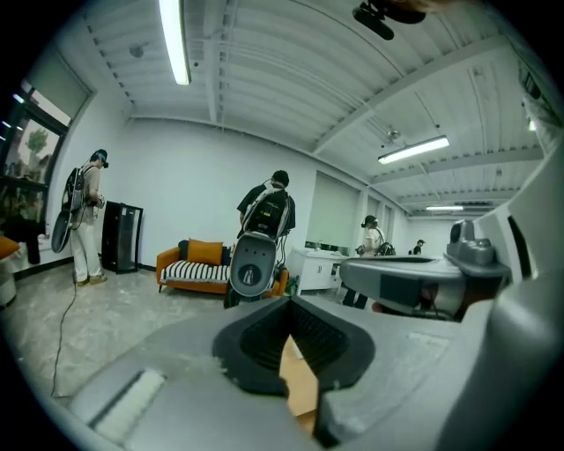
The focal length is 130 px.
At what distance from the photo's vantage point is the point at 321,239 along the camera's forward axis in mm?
2766

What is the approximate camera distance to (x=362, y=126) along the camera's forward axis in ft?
4.88

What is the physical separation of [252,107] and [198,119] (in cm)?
91.6

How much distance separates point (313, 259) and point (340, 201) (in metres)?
1.65

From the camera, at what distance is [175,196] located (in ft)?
5.53

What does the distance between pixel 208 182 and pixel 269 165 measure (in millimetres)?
1057

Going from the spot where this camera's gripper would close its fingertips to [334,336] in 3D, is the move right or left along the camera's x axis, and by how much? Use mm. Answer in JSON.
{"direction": "right", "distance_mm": 25}

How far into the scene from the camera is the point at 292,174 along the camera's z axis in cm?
235.2

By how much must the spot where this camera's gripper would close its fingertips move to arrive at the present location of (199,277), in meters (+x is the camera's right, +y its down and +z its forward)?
(-0.992, 0.515, 1.227)

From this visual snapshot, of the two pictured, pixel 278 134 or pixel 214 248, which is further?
pixel 278 134

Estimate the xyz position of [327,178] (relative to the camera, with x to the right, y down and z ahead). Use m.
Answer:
(0.936, -1.114, 2.765)

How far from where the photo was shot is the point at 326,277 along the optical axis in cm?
215.0

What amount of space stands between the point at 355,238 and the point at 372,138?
2.19 m

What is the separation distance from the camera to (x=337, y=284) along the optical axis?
7.362 feet

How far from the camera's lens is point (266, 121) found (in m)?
1.80

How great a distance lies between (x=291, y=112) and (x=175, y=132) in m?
1.93

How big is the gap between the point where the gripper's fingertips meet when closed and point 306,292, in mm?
2372

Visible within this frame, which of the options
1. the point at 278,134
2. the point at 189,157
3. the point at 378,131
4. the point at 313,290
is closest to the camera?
the point at 378,131

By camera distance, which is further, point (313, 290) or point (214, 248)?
point (313, 290)

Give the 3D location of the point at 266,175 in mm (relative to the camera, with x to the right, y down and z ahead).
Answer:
(-315, -914, 2190)

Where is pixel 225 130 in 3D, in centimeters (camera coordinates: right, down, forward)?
(-103.3, -169.9, 188.9)

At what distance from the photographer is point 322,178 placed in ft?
8.92

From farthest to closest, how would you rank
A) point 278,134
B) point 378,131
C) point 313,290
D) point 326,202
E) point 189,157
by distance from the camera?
point 326,202 > point 313,290 > point 278,134 > point 189,157 > point 378,131

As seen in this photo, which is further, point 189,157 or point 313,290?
point 313,290

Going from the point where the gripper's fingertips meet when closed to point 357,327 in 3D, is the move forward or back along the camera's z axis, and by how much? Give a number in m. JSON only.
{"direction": "back", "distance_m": 0.039}

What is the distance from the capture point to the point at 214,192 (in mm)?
1906

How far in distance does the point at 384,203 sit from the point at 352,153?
2.10 meters
